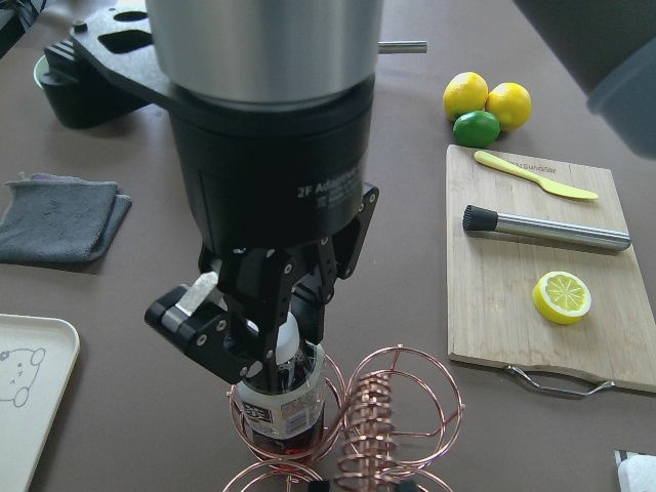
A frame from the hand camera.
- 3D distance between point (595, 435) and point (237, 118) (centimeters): 49.6
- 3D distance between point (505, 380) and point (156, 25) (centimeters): 47.8
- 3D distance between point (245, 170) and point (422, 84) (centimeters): 69.6
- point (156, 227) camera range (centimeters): 58.2
